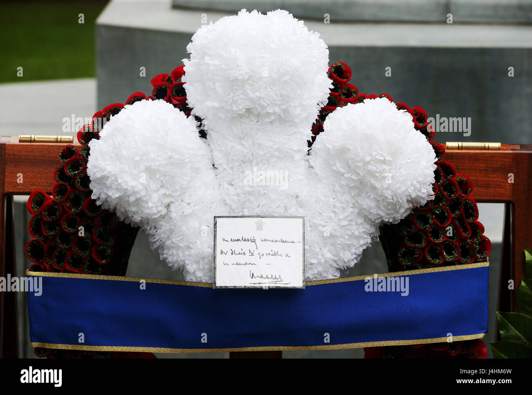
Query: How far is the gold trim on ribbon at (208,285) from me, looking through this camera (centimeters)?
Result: I'd say 103.2 centimeters.
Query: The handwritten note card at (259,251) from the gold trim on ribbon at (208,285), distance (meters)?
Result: About 0.088 meters.
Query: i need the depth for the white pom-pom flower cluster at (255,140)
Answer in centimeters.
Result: Its depth is about 100.1 centimeters.
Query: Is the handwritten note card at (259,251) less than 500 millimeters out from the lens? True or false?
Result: False.
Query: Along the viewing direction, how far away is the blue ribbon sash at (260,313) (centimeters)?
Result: Roughly 104.1 centimeters from the viewpoint.
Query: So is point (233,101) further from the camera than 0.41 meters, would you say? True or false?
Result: True.
